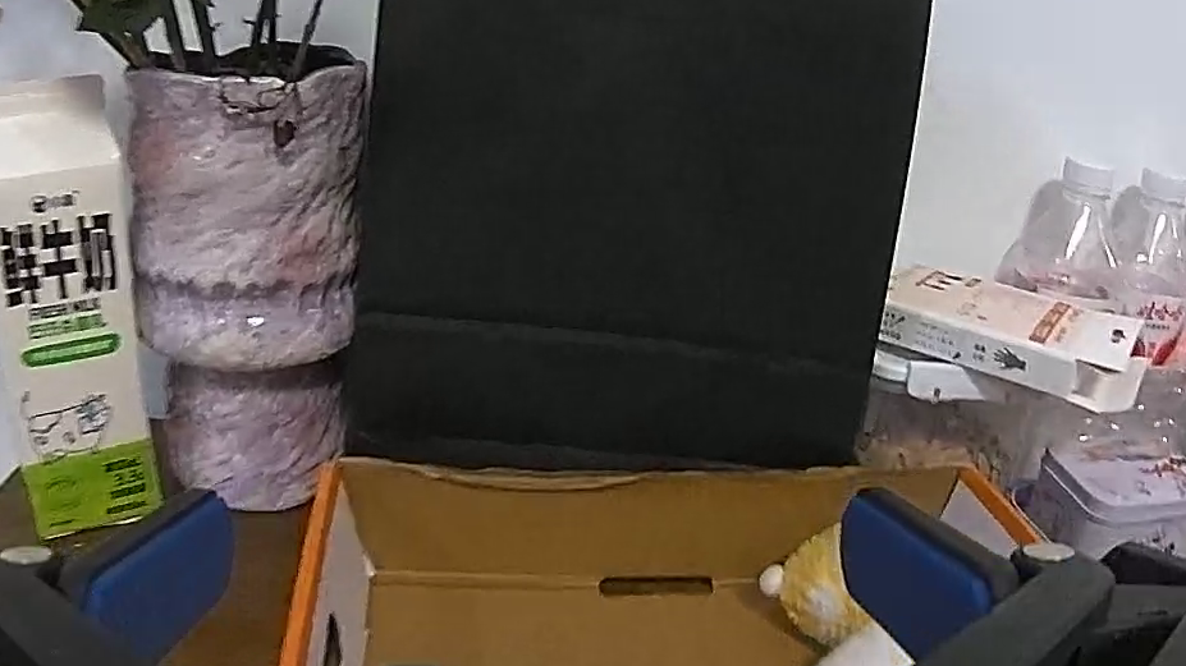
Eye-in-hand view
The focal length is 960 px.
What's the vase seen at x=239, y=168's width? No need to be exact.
Just about 4 inches.

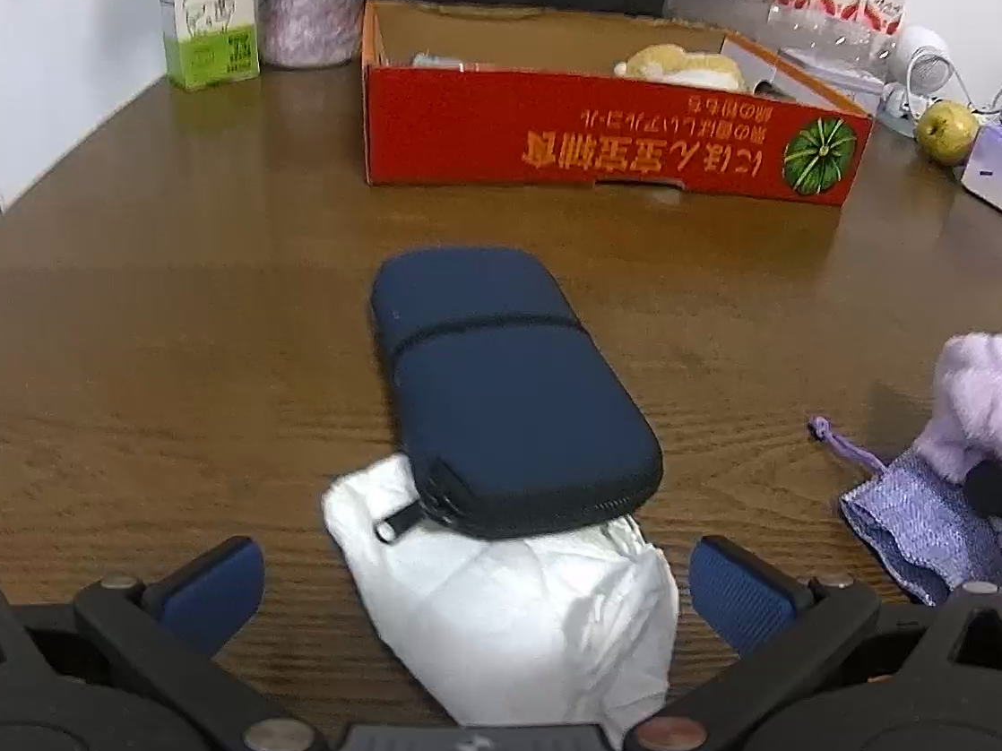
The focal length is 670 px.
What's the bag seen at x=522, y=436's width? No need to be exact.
Just about 3 inches.

